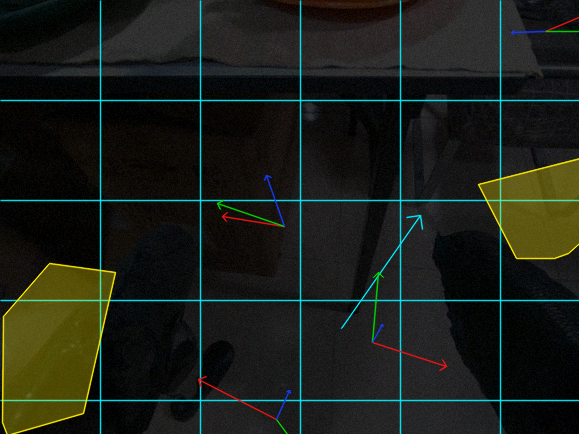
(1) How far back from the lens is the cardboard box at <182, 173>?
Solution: It's 60 cm away.
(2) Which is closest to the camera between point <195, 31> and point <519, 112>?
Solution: Point <195, 31> is closer to the camera.
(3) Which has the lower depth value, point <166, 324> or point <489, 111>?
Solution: That would be point <166, 324>.
